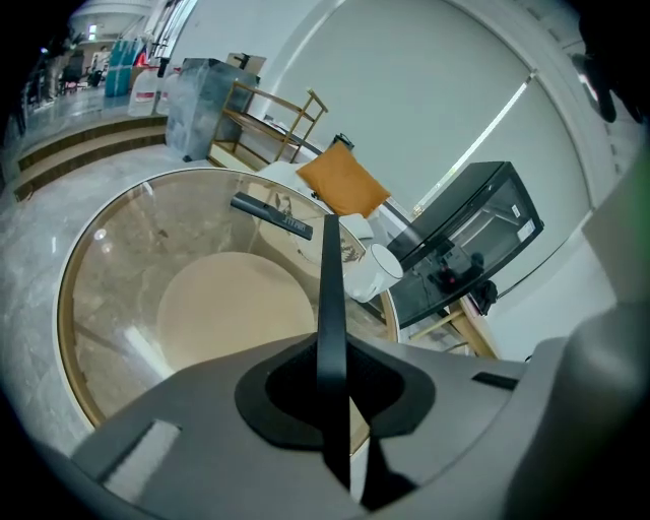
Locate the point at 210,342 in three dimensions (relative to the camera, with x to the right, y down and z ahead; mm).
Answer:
(-269, 195, 279)

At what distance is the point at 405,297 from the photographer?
78.6 centimetres

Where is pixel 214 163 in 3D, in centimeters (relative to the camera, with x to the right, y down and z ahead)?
(-91.6, -78.3, 96.9)

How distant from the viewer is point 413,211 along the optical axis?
1241mm

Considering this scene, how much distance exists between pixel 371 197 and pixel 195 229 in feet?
3.06

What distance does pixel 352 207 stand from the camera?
3.031 ft

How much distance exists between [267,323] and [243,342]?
0.281 ft

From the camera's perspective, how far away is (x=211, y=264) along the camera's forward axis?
0.40 metres

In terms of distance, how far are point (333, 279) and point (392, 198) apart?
1381 millimetres

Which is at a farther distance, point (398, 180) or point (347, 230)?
point (398, 180)

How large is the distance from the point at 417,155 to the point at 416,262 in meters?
0.95

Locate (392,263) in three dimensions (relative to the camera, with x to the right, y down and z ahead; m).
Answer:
(0.110, 0.008, 0.247)

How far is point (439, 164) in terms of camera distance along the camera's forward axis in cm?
95.8

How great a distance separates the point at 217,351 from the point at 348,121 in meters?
1.58

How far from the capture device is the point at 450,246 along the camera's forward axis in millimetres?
570

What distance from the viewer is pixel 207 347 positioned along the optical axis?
0.879 ft

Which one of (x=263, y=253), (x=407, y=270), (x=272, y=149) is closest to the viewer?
(x=263, y=253)

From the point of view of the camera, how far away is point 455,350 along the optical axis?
1.24 meters

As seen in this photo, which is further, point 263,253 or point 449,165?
point 449,165

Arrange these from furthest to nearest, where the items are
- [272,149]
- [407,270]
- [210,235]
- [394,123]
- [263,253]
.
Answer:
[272,149]
[394,123]
[407,270]
[263,253]
[210,235]

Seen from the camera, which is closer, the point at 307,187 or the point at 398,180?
the point at 307,187

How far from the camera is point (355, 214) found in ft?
2.96
